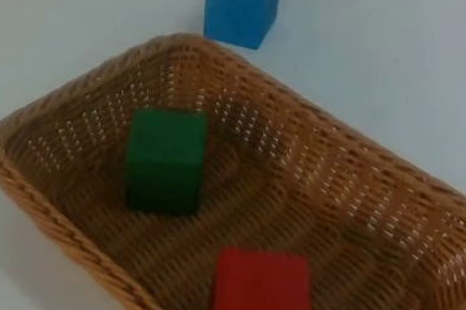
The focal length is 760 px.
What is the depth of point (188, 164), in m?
0.474
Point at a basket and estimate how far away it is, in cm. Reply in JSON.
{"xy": [413, 267], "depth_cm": 46.8}
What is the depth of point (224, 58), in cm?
53.5
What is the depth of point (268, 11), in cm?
63.4
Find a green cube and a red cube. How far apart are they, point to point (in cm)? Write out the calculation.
Green cube: at (166, 138), depth ≈ 48.6 cm
Red cube: at (262, 289), depth ≈ 40.8 cm
Difference across the image ≈ 10.4 cm
Depth difference = 48.6 − 40.8 = 7.8 cm
Straight-line distance = √(difference across the image² + depth difference²) = √(10.4² + 7.8²) = 13.0 cm
